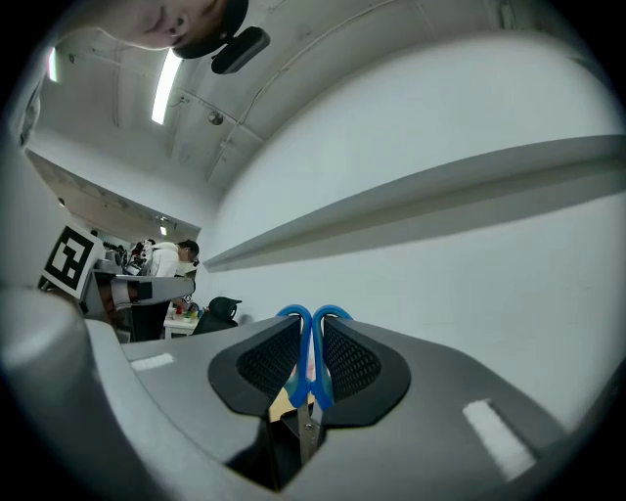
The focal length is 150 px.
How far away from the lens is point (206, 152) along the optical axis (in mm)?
2008

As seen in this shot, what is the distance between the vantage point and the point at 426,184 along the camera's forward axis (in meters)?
0.382

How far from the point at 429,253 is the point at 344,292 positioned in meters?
0.339

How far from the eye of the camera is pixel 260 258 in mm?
1088

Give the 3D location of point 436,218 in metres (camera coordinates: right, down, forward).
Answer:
(0.417, -0.089, 0.410)

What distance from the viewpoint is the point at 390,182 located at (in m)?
0.405

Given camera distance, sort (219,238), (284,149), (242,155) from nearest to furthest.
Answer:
1. (284,149)
2. (219,238)
3. (242,155)

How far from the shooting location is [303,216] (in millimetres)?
641

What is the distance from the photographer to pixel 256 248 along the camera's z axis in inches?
44.57

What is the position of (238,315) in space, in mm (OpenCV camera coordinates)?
(-643, 603, 1108)

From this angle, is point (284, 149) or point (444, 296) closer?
point (444, 296)

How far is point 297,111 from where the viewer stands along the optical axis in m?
1.364

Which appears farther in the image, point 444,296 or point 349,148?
point 349,148

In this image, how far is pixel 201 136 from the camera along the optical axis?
169.8cm

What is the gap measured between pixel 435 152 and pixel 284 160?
3.187ft

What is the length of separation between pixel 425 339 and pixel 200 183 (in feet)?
11.935

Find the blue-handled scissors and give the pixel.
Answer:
[309, 345]

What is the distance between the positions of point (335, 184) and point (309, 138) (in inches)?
22.84
